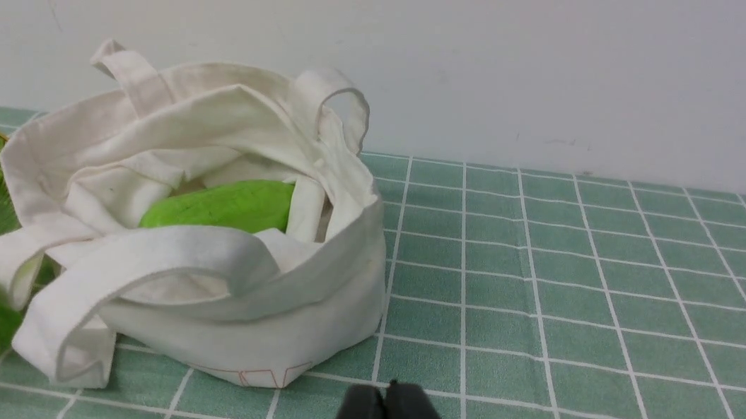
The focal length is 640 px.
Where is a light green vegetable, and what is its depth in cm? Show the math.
Position in the image: (245, 205)
Edges: (151, 206), (289, 206)
Size in the image = 289 − 151 = 138 px
Actual size ≈ 9.0 cm
Distance = focal length × actual size ÷ size in the image = 640 × 9.0 ÷ 138 = 41.7 cm
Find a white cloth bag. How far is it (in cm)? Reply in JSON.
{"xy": [245, 302], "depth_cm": 29.1}
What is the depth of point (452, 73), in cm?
55.1
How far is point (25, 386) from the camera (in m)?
0.33
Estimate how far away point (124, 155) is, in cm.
41.7
